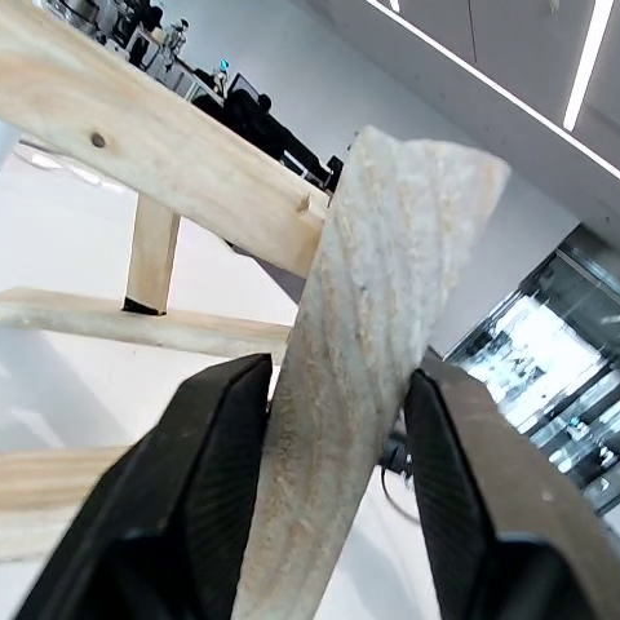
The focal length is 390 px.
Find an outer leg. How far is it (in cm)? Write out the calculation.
Pixel: (415, 200)
Edge pixels: (287, 353), (400, 403)
Size in pixels = √((400 − 287)² + (403 − 353)²) = 124 px
True size ≈ 2.7 cm
Distance = focal length × true size ÷ size in pixels = 390 × 2.7 ÷ 124 = 8.5 cm
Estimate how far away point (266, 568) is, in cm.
9.6
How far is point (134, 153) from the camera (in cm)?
10.1
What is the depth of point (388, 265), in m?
0.08
